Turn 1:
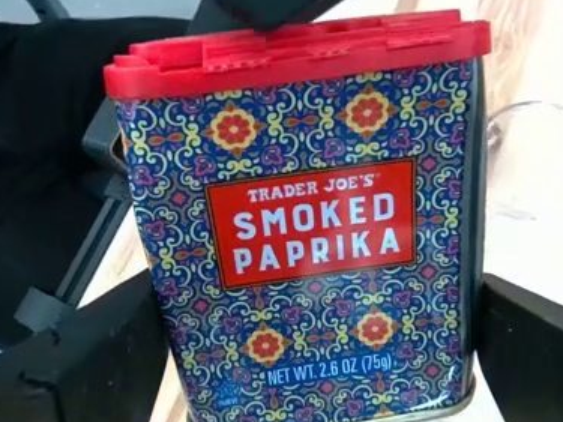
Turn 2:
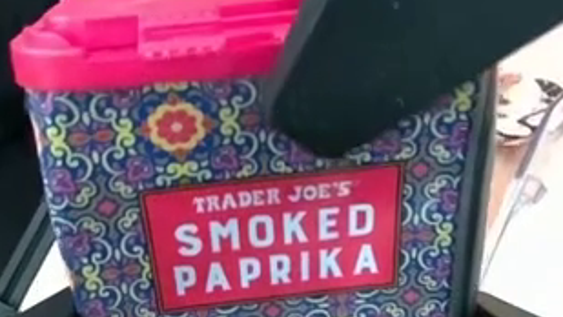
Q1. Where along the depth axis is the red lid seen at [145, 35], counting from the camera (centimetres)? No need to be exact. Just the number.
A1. 7

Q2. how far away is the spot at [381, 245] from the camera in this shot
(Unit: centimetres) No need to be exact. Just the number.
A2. 9

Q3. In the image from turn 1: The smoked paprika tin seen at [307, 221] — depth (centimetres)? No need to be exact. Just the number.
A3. 9

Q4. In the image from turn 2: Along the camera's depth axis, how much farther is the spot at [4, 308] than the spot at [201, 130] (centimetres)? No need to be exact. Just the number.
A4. 25

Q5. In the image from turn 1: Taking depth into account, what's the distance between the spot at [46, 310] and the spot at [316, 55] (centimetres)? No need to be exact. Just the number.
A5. 33

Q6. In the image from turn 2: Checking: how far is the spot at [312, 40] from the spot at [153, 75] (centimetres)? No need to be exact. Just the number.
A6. 2

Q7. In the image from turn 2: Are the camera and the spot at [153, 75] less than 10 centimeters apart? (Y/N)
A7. Y.

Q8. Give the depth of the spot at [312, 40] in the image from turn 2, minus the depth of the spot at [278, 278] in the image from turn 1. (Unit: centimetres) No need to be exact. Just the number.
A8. -2

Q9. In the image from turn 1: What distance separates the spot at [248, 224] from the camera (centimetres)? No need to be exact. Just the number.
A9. 9

